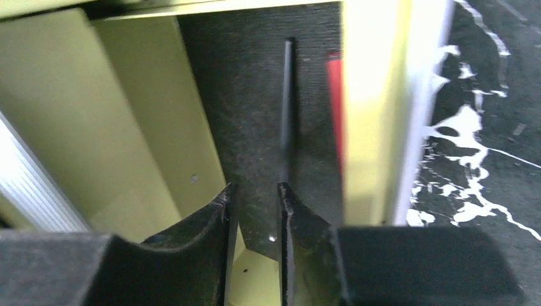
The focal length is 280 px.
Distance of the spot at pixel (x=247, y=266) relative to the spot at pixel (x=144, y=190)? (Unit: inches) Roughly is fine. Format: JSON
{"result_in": 6}
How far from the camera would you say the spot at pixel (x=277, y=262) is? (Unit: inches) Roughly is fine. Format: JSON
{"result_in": 10}
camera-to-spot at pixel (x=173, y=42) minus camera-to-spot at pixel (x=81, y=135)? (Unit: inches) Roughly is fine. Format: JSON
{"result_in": 2}
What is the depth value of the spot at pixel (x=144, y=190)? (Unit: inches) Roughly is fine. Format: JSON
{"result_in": 6}
